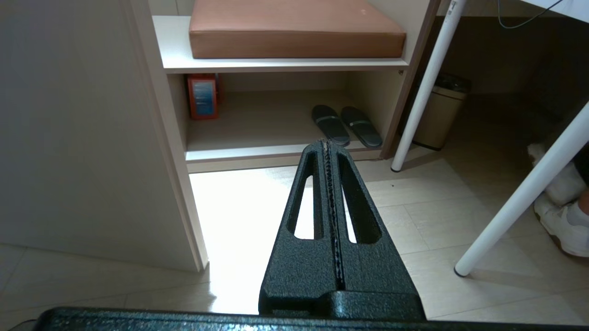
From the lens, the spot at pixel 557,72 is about 66.4 inches away.
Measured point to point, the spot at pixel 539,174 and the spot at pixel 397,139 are 29.6 inches apart.
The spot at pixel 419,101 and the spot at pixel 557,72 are 51.2 inches apart.
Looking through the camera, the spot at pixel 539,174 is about 24.5 inches away.
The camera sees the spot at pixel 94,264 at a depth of 33.9 inches.
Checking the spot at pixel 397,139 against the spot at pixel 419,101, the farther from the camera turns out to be the spot at pixel 397,139.
